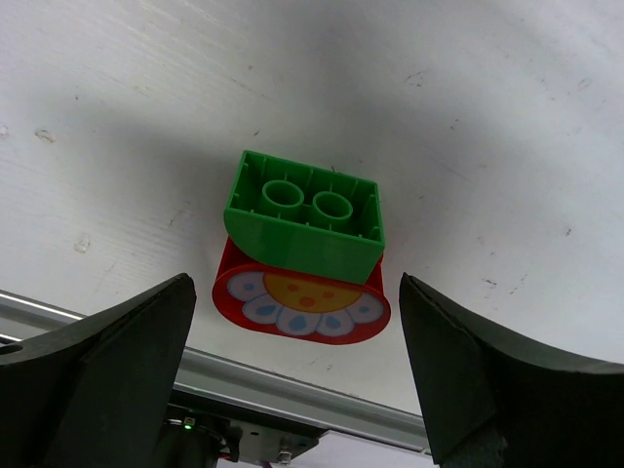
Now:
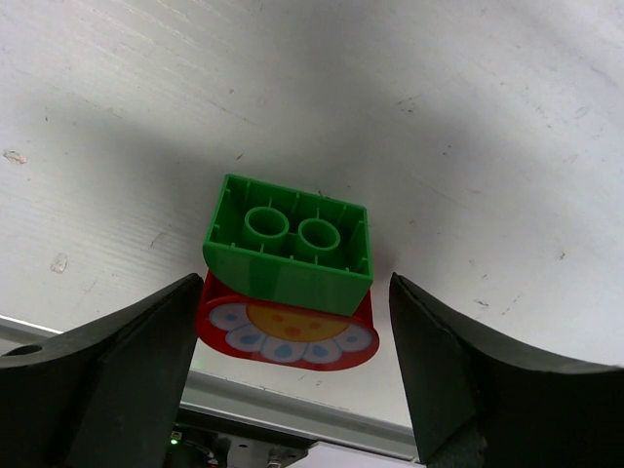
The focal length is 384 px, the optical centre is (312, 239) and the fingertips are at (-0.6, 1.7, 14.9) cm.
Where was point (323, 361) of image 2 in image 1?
[335, 333]
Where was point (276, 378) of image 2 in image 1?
[288, 362]
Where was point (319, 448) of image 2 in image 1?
[329, 437]
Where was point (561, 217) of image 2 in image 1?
[565, 193]
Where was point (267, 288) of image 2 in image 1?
[284, 254]
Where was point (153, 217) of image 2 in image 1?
[172, 195]
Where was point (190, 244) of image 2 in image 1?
[207, 222]
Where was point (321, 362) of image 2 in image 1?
[334, 334]
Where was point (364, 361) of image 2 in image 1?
[376, 333]
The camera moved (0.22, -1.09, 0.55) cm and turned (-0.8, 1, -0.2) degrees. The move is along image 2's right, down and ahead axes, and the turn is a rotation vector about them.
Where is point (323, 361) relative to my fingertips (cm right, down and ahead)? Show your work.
Same point in image 1: (335, 333)
Lens distortion: small
Corrected for the turn = (335, 333) rotated by (0.8, -1, 0.2) degrees = (328, 327)
Disparity in y = 327 − 361 = -34 px
Pixels from centre = 327 − 239 = 88 px
Depth = (focal length × move down − pixels from centre × move ahead) ÷ disparity = (384 × (-1.09) − 88 × 0.55) ÷ (-34) = (-418.56 − 48.4) ÷ (-34) = -466.96 ÷ (-34) = 13.7 cm
Right of the camera = (x − centre x) × depth ÷ focal length = (323 − 312) × 13.7 ÷ 384 = 0.4 cm
Down from the camera = (y − centre y) × depth ÷ focal length = (361 − 239) × 13.7 ÷ 384 = 4.4 cm
From the fingertips = (right, down, depth) − fingertips = (0.4, 4.4, 13.7) − (-0.6, 1.7, 14.9) = (1.0, 2.7, -1.2) cm
Would closing now pinch that exact spot? maybe
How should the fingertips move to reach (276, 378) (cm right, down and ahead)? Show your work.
Same point in image 1: (288, 362)
Lens distortion: small
Corrected for the turn = (288, 362) rotated by (0.8, -1, 0.2) degrees = (281, 356)
Disparity in y = 356 − 378 = -22 px
Pixels from centre = 356 − 239 = 117 px
Depth = (focal length × move down − pixels from centre × move ahead) ÷ disparity = (384 × (-1.09) − 117 × 0.55) ÷ (-22) = (-418.56 − 64.35) ÷ (-22) = -482.91 ÷ (-22) = 22.0 cm
Right of the camera = (x − centre x) × depth ÷ focal length = (276 − 312) × 22.0 ÷ 384 = -2.1 cm
Down from the camera = (y − centre y) × depth ÷ focal length = (378 − 239) × 22.0 ÷ 384 = 8.0 cm
From the fingertips = (right, down, depth) − fingertips = (-2.1, 8.0, 22.0) − (-0.6, 1.7, 14.9) = (-1.5, 6.3, 7.1) cm
Would closing now pinch that exact spot? no
